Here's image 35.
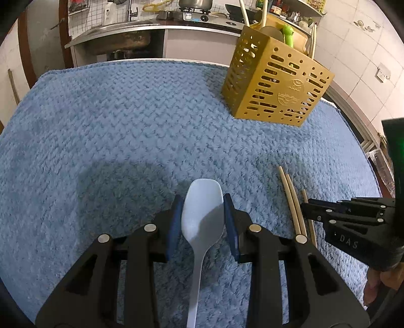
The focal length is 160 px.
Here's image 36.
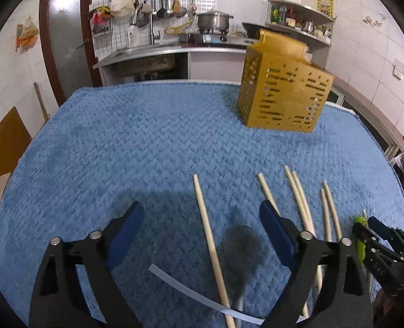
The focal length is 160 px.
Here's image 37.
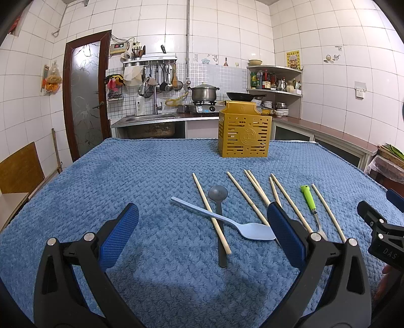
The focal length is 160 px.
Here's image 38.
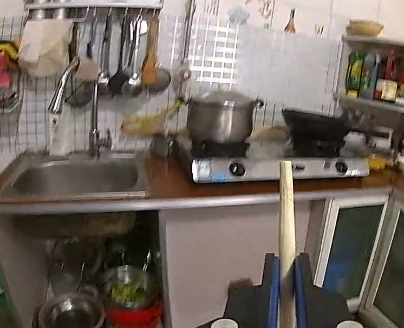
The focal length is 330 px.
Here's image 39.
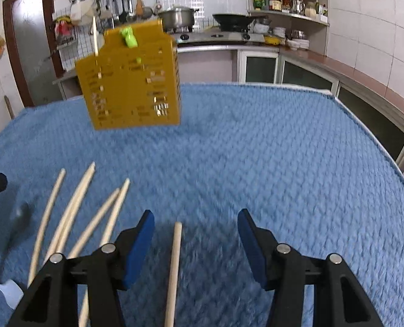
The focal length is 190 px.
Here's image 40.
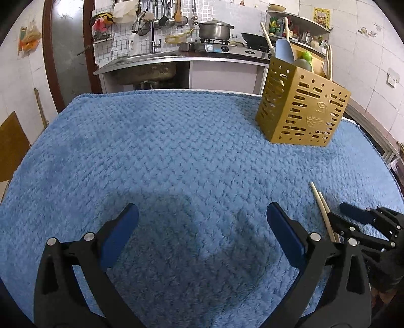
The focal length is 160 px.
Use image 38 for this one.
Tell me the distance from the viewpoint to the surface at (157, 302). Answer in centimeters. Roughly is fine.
The camera is 120 cm from the surface at (157, 302).
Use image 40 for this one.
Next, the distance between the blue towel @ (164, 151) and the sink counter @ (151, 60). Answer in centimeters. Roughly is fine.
Somewhere around 85 cm.
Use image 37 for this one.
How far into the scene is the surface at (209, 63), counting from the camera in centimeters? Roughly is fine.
It's about 163 cm away.
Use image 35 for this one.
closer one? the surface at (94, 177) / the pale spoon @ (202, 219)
The pale spoon @ (202, 219) sits closer.
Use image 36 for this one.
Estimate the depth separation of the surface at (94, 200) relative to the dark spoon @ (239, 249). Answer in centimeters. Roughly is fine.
My estimate is 2 cm.
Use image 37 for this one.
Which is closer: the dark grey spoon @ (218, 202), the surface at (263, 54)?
The dark grey spoon @ (218, 202).
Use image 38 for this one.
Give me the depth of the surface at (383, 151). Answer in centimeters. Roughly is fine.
Close to 146 cm.
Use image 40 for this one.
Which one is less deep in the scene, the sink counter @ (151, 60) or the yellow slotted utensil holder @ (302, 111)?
I'd say the yellow slotted utensil holder.
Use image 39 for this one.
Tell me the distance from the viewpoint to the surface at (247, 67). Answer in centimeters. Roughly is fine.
Approximately 112 cm.
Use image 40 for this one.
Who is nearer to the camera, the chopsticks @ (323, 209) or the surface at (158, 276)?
That would be the surface at (158, 276).
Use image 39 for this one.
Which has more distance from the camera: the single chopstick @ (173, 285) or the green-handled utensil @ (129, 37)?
It would be the green-handled utensil.
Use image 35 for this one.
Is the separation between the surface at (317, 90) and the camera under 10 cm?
no
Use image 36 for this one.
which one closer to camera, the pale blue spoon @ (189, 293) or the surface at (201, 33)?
The pale blue spoon @ (189, 293), by the look of it.
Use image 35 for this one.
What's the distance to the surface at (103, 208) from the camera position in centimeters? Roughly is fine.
Its depth is about 12 cm.
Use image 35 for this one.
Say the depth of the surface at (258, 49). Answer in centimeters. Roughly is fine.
Looks like 14 cm.
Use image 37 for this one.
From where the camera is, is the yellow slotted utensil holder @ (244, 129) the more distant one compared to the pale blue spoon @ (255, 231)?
yes
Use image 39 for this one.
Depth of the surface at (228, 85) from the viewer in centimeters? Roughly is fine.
Depth: 41 cm.
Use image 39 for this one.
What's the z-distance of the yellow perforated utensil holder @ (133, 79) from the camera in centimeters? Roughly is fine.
It's roughly 23 cm from the lens.
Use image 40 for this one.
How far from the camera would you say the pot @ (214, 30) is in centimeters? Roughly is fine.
Approximately 85 cm.
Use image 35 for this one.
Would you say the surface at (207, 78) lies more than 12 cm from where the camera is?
yes
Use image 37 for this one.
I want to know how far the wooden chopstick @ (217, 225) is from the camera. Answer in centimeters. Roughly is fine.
Looks like 21 cm.
